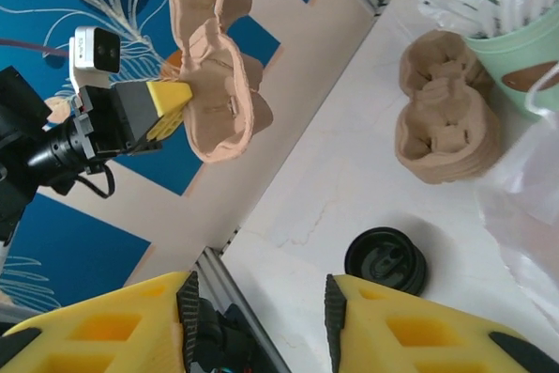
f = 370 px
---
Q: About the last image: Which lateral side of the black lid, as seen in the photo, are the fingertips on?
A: left
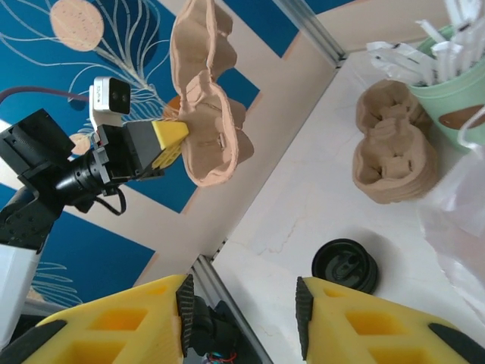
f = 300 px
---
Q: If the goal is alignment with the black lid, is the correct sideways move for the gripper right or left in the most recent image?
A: right
